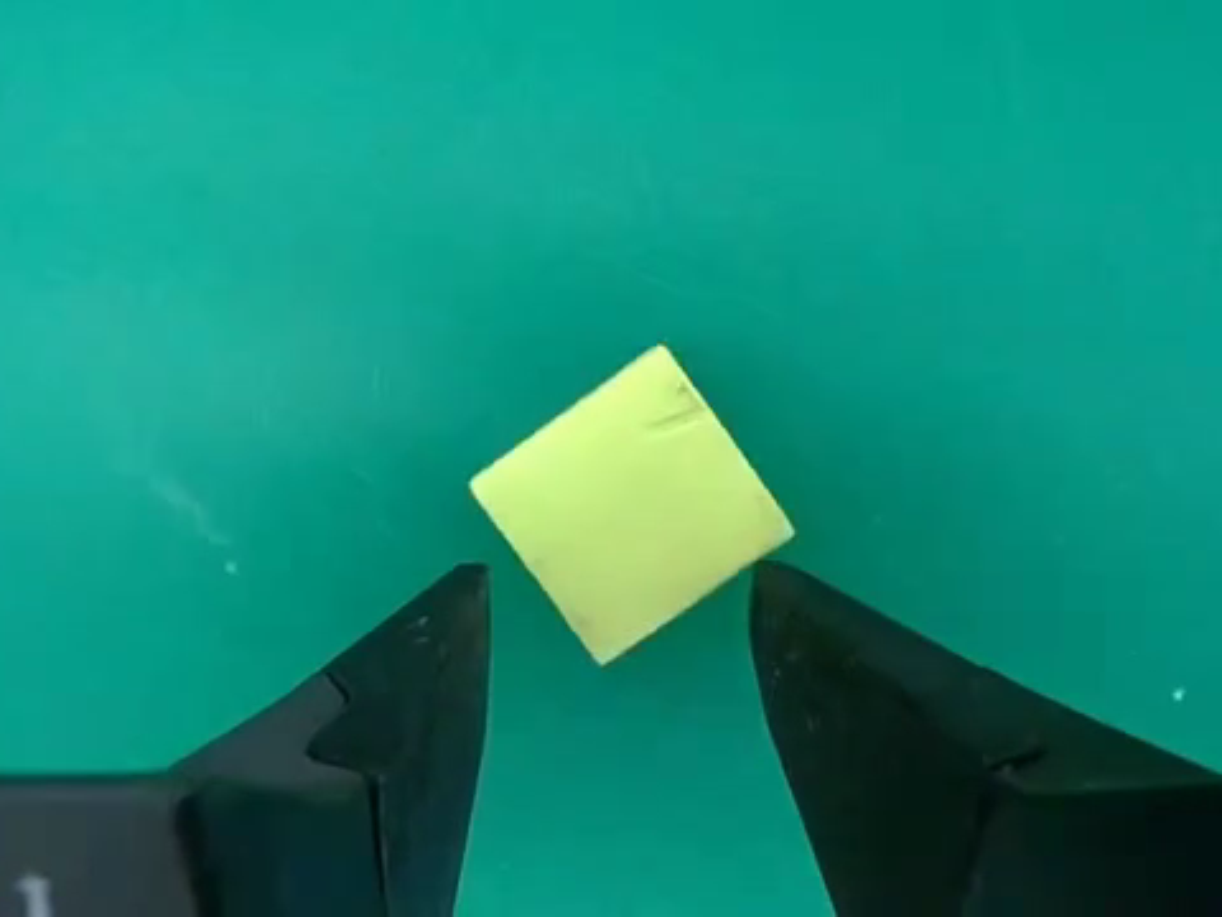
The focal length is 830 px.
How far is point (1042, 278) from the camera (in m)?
0.11
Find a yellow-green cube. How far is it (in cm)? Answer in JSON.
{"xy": [630, 500], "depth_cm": 10.8}
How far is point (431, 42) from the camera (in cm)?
11.2
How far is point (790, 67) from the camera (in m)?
0.11
